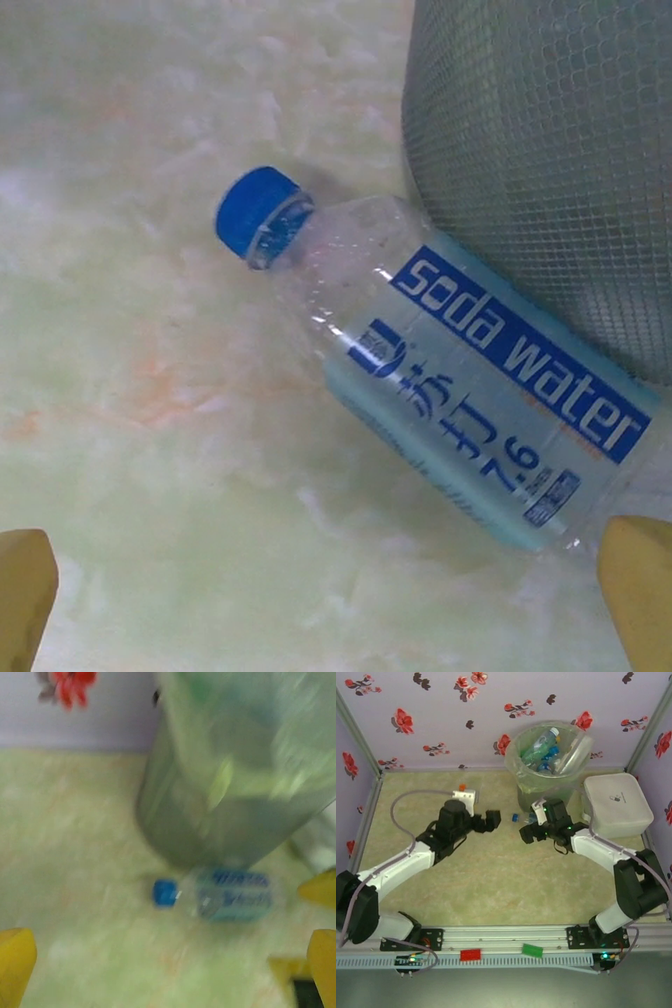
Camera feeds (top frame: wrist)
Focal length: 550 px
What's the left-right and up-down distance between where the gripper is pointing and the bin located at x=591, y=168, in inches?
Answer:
The gripper is lined up with the bin located at x=591, y=168 once it moves 2.3 inches right and 2.2 inches up.
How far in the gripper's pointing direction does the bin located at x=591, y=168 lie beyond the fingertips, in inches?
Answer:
The gripper's remaining advance to be level with the bin located at x=591, y=168 is 2.1 inches.
